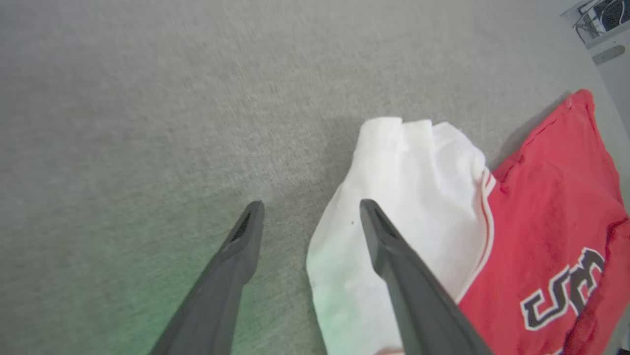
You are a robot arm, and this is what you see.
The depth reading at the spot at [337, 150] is 189 millimetres.
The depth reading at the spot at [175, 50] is 167 millimetres.
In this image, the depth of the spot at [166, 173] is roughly 143 millimetres.
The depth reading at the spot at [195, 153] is 152 millimetres.
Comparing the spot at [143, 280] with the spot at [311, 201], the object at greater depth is the spot at [311, 201].
